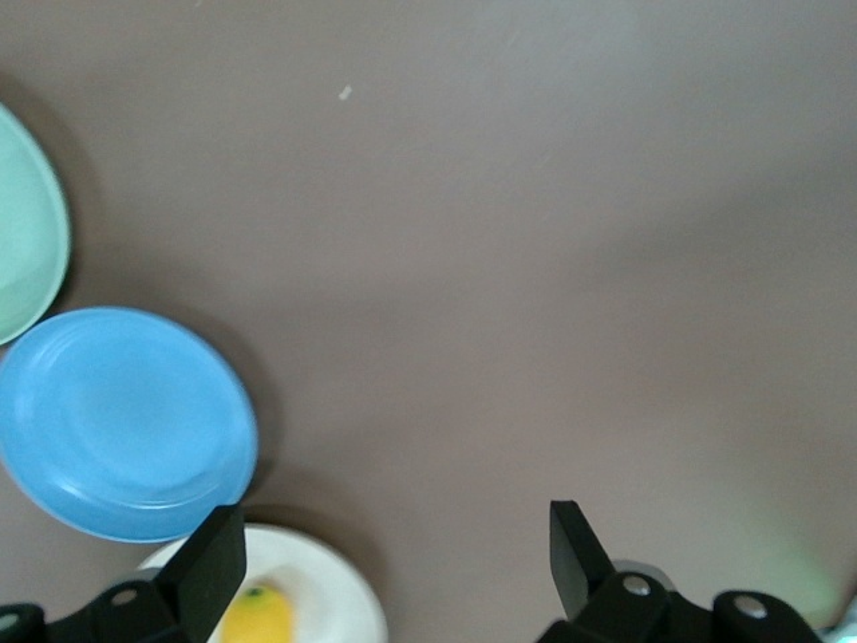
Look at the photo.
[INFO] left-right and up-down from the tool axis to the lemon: Left: 4.8 in / down: 7.7 in.
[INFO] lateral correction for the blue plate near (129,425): Left.
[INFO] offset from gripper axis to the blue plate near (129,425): Left: 8.8 in / down: 1.9 in.
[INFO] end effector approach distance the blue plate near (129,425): 9.4 in.
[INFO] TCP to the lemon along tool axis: 8.7 in.
